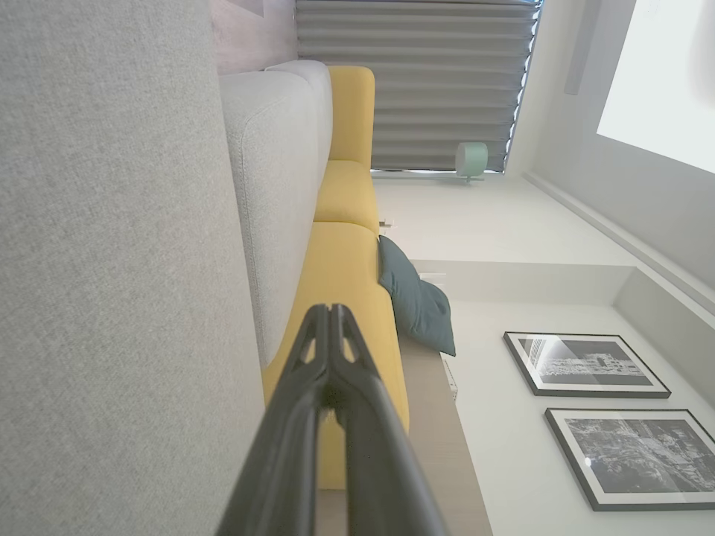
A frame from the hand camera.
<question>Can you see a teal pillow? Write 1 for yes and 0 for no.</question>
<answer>1</answer>
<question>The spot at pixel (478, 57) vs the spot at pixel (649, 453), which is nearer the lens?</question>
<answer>spot at pixel (649, 453)</answer>
